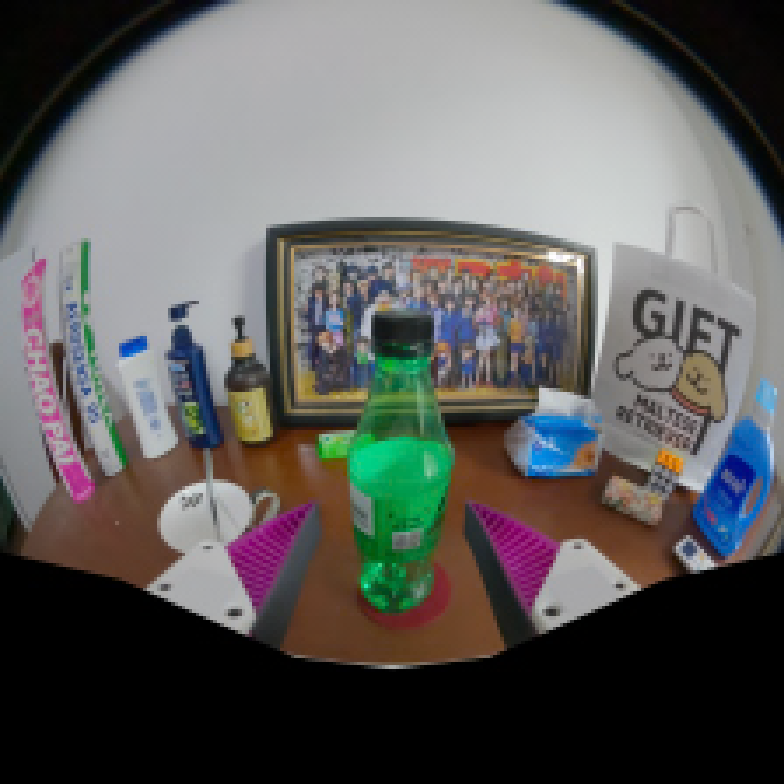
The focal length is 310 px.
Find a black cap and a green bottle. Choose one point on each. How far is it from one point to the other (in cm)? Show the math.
Black cap: at (397, 334), depth ≈ 13.6 cm
Green bottle: at (400, 460), depth ≈ 15.0 cm
Offset across the image ≈ 6.0 cm
Depth offset = 15.0 − 13.6 = 1.4 cm
Straight-line distance = √(offset across the image² + depth offset²) = √(6.0² + 1.4²) = 6.2 cm
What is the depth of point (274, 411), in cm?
48.5
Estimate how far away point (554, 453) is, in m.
0.386
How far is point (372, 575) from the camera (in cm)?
20.6
